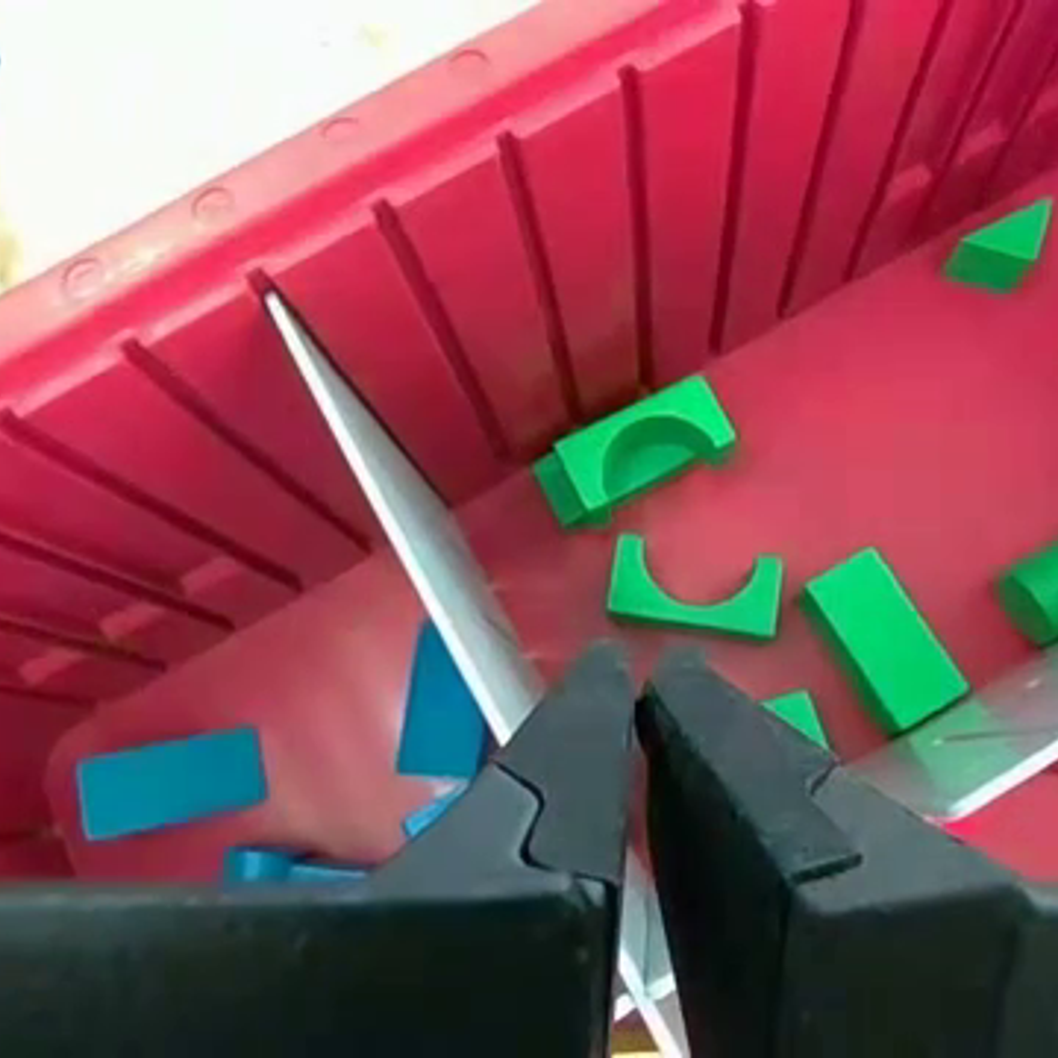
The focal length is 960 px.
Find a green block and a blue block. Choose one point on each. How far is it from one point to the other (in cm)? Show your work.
Green block: pixel (906, 677), depth ≈ 33.5 cm
Blue block: pixel (168, 783), depth ≈ 36.3 cm
Difference in the image plane ≈ 27.5 cm
Depth difference = 36.3 - 33.5 = 2.8 cm
Total distance = √(difference in the image plane² + depth difference²) = √(27.5² + 2.8²) = 27.6 cm
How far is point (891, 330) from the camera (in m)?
0.399
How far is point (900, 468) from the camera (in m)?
0.384
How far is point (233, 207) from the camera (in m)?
0.206
